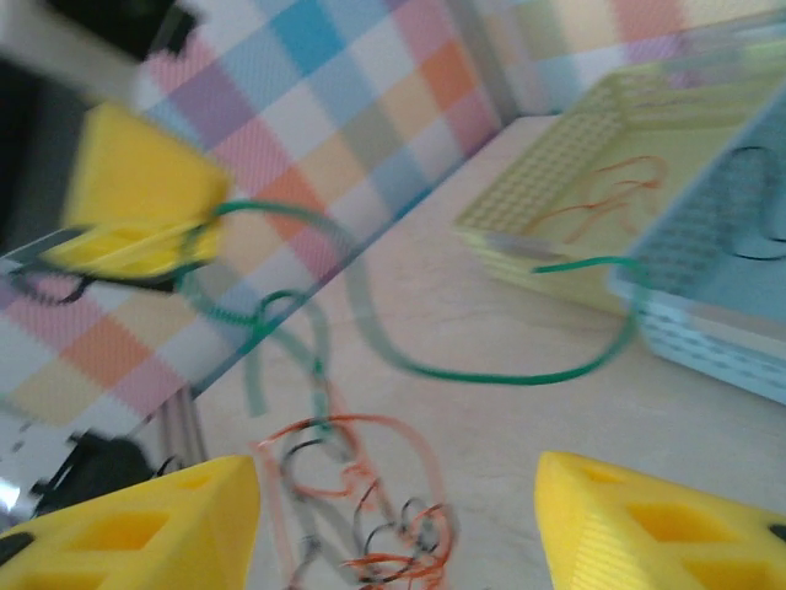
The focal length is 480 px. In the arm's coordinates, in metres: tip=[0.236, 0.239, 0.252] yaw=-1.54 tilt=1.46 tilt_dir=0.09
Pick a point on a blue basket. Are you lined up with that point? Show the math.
Blue basket: at (714, 255)
Spot straight below the gripper: below the image
Offset right in the image ≈ 0.171 m
Offset up in the image ≈ 0.270 m
Image right, in the arm's axes = (cos(yaw), sin(yaw)) = (cos(-1.54), sin(-1.54)) = (0.031, -1.000)
Image up, in the arm's axes = (-sin(yaw), cos(yaw)) = (1.000, 0.031)
Move = offset right * image right + offset up * image up = 0.171 * (0.031, -1.000) + 0.270 * (1.000, 0.031) = (0.275, -0.163) m
Target = tip + move = (0.236, 0.239) + (0.275, -0.163) = (0.511, 0.076) m
Length of the move = sqrt(0.275^2 + (-0.163)^2) = 0.320 m
Lined up (within 0.02 m)? 0.320 >= 0.02, so no
